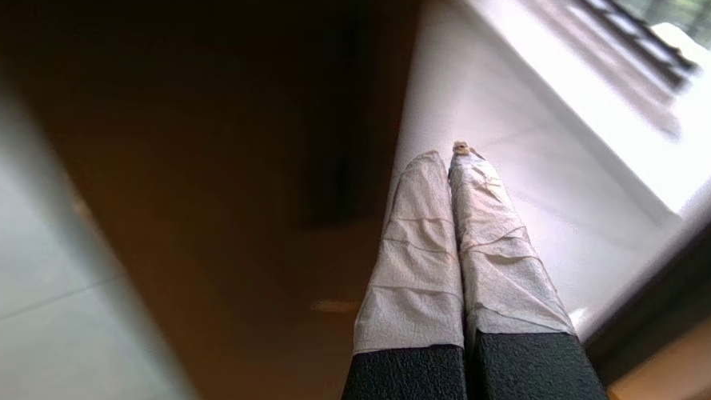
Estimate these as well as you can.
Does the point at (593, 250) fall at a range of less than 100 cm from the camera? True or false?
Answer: false
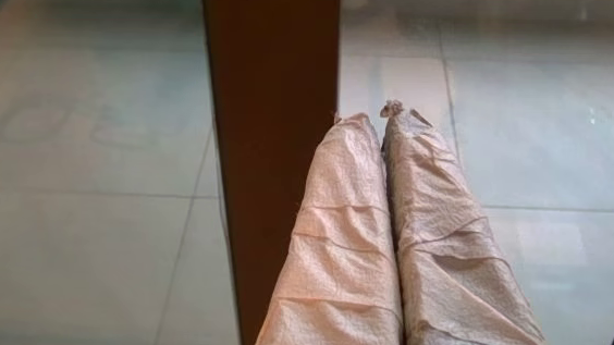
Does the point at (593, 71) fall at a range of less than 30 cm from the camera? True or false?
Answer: false
